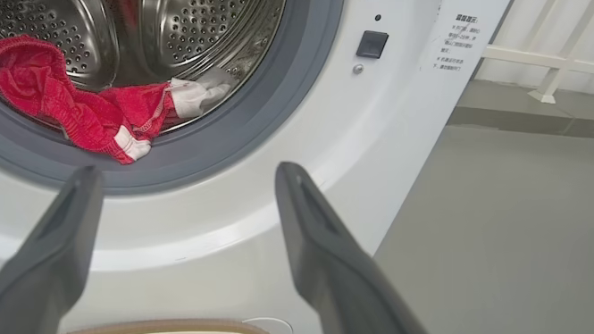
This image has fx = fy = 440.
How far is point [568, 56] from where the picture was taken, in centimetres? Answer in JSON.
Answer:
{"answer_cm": 157.8}
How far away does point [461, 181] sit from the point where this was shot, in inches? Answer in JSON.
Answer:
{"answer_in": 49.4}
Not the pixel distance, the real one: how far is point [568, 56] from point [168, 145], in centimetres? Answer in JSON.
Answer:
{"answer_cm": 157.3}
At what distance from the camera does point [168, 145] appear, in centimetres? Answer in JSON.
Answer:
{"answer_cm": 37.9}
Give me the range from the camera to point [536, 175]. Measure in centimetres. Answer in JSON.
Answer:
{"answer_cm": 145.0}
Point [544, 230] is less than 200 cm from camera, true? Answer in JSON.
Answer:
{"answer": true}
